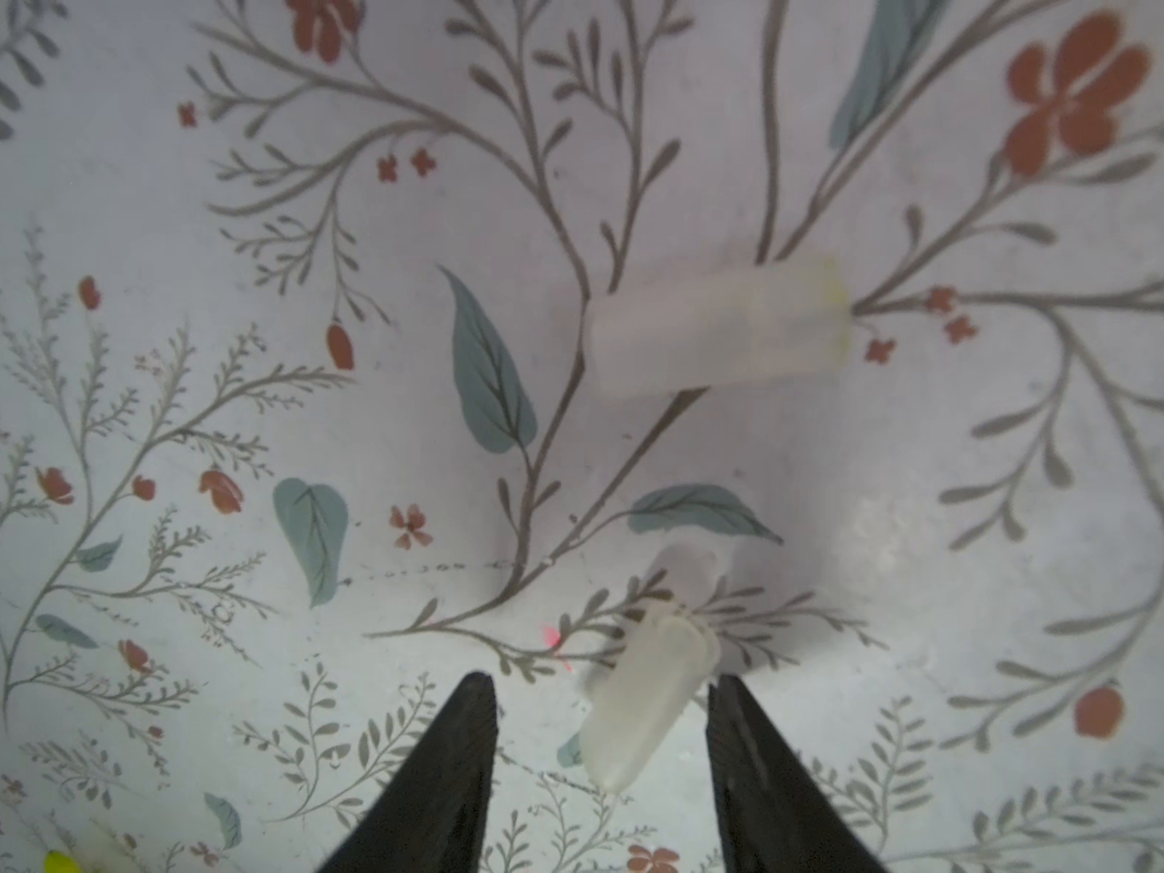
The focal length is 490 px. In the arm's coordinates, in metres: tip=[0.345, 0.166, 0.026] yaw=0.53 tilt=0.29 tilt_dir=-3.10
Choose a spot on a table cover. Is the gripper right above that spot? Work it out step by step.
Table cover: pixel (135, 226)
Spot straight below the gripper: (618, 660)
Error right in the picture ≈ -0.100 m
Error up in the picture ≈ 0.083 m
Picture right, in the arm's axes = (cos(yaw), sin(yaw)) = (cos(0.53), sin(0.53)) = (0.863, 0.506)
Picture up, in the arm's axes = (-sin(yaw), cos(yaw)) = (-0.506, 0.863)
Move = error right × picture right + error up × picture up = -0.100 × (0.863, 0.506) + 0.083 × (-0.506, 0.863) = (-0.128, 0.021) m
New position = tip + move = (0.345, 0.166) + (-0.128, 0.021) = (0.217, 0.187) m
Distance to move = √((-0.128)² + 0.021²) = 0.130 m
Lined up (within 0.02 m)? 0.130 ≥ 0.02, so no
